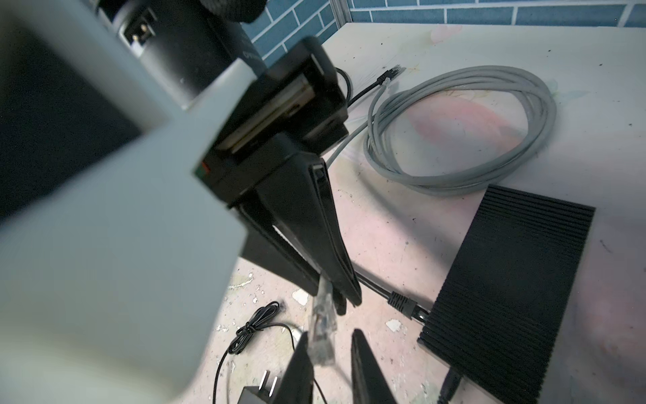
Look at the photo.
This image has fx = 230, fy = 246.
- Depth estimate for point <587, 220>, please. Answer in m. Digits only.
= 0.158
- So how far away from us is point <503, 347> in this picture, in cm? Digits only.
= 14.3
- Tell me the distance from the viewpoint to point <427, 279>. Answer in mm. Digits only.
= 205
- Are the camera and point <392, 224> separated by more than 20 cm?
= Yes.
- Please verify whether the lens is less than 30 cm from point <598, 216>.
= Yes.
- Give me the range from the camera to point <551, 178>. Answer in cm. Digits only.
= 20.6
